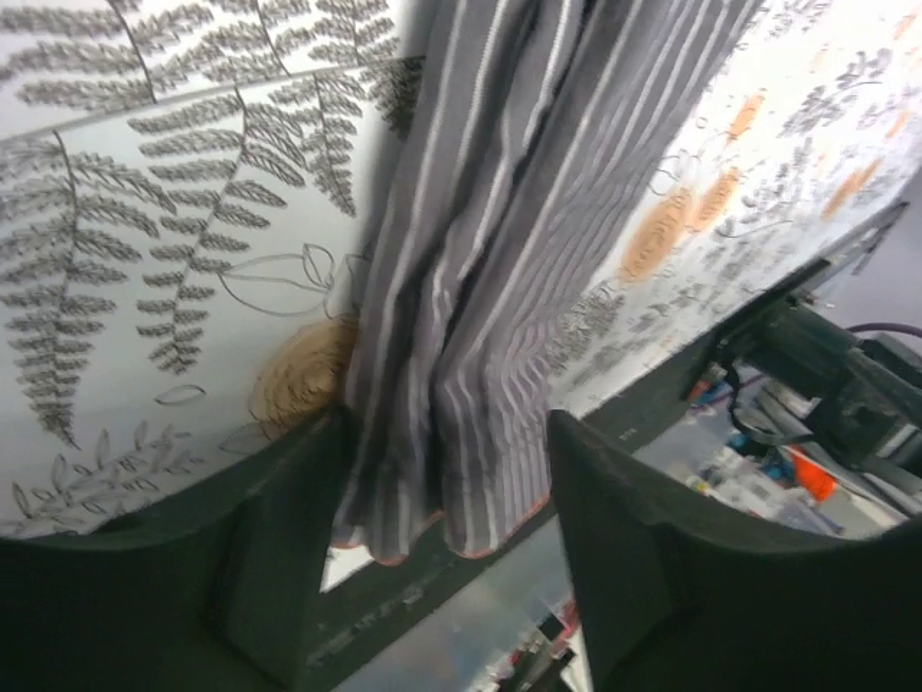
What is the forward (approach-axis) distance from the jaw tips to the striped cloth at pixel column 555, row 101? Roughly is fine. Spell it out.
three centimetres
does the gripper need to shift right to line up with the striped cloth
yes
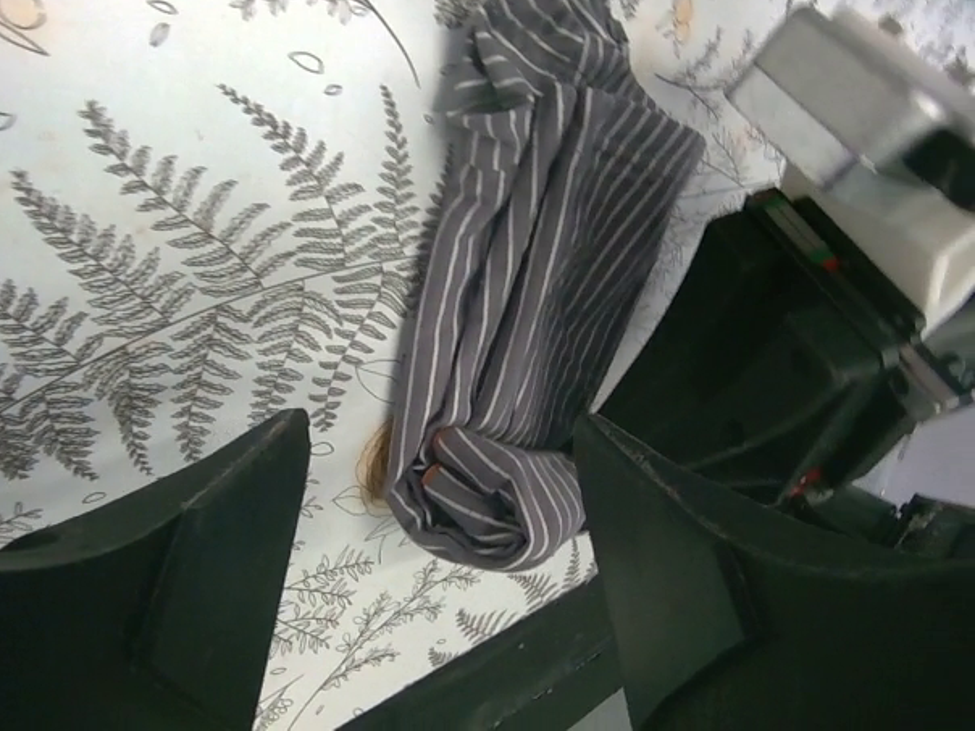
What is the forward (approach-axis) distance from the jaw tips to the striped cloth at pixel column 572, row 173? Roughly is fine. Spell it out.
eight centimetres
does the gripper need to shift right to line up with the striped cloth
yes
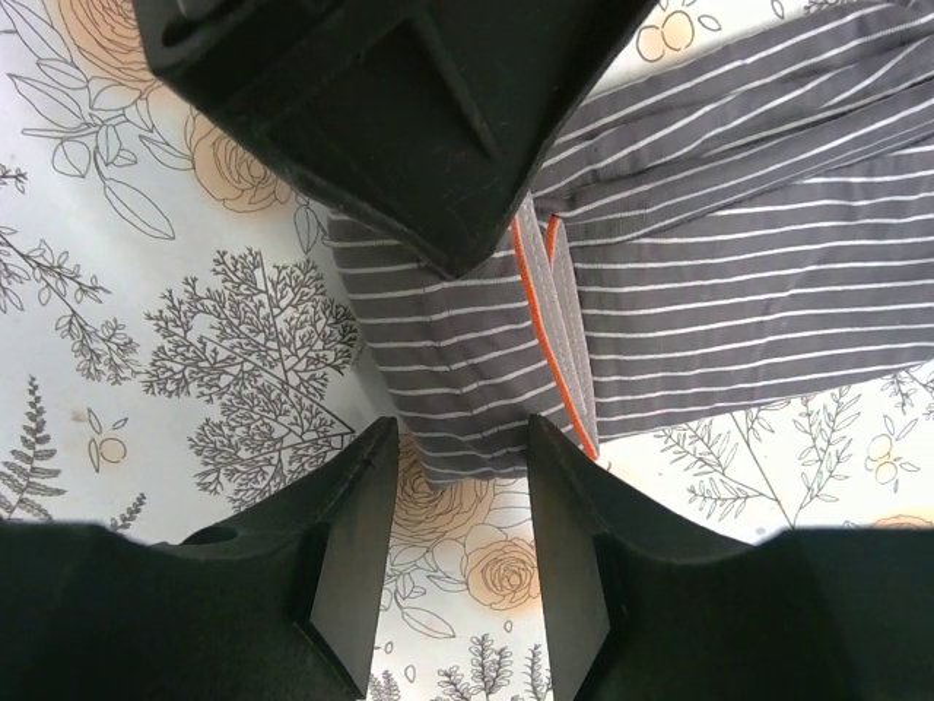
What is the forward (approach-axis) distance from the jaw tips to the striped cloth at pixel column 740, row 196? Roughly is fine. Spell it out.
six centimetres
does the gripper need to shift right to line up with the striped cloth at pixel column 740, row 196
yes
